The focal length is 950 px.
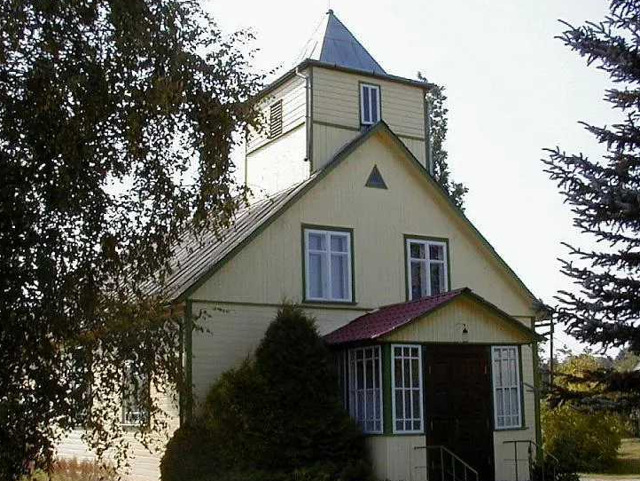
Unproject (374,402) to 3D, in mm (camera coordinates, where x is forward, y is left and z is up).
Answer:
(17907, -1027, -3052)

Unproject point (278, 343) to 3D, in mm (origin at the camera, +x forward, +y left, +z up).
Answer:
(17948, 781, -1939)

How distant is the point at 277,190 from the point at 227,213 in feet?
19.5

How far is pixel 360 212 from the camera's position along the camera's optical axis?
2100 cm

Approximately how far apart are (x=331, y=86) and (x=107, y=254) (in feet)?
26.8

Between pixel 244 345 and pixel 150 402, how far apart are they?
3267mm

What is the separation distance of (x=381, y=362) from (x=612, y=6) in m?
7.73

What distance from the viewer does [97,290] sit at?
53.1ft

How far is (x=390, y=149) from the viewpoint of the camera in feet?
71.2

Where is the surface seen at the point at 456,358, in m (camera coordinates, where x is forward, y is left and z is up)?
(18.86, -2.70, -2.33)

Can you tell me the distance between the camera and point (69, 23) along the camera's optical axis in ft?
52.3

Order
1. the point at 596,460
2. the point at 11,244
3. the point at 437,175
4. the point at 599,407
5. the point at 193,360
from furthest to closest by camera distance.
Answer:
the point at 437,175
the point at 596,460
the point at 193,360
the point at 11,244
the point at 599,407

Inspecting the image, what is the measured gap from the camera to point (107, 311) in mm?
15957

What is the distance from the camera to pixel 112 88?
626 inches

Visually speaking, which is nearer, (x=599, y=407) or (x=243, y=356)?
(x=599, y=407)

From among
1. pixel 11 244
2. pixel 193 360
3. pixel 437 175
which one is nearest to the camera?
pixel 11 244

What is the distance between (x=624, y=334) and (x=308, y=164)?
10.1m

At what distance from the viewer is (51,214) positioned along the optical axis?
51.6ft

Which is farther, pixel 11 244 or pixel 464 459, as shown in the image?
pixel 464 459

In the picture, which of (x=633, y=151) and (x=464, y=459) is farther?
(x=464, y=459)

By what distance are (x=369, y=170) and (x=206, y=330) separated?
5495mm

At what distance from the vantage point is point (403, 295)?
21352 mm

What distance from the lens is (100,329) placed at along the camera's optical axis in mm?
15775
